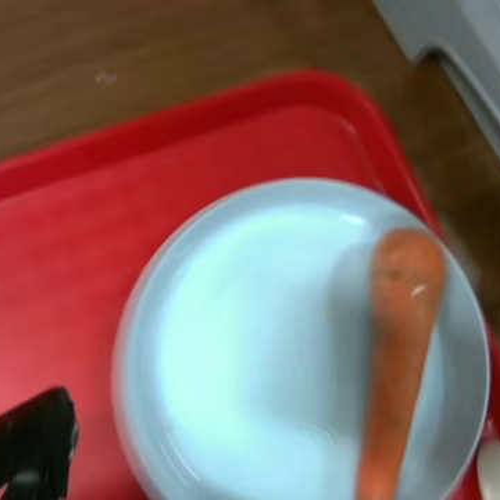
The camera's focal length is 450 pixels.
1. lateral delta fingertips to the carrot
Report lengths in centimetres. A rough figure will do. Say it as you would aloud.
Right: six centimetres.
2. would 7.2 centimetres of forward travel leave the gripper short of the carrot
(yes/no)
Yes.
